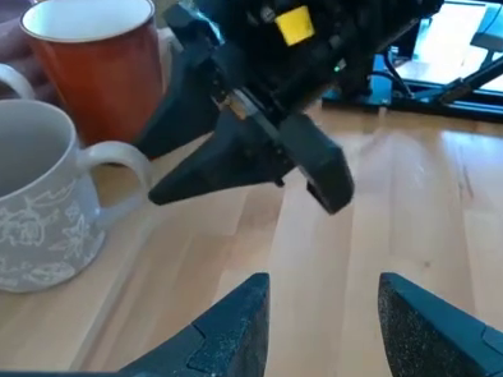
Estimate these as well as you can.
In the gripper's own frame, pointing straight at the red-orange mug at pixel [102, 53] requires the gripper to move up.
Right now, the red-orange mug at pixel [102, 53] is 248 millimetres from the gripper tips.
